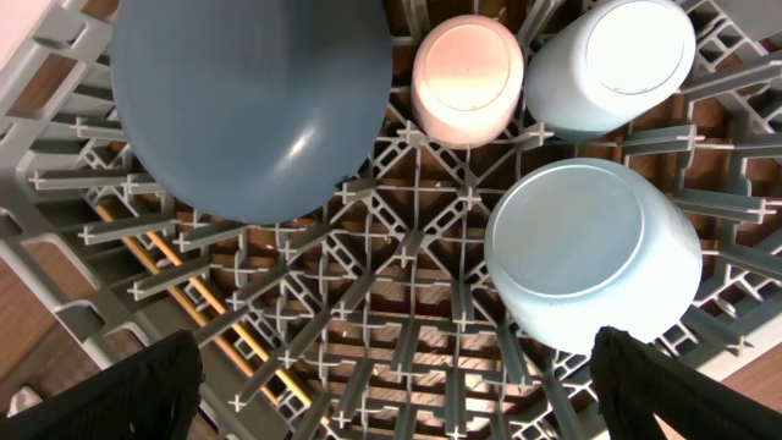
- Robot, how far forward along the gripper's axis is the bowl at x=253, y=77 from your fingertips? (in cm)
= 15.9
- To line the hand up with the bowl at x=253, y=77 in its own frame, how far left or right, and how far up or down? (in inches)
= left: 3.0, up: 2.0
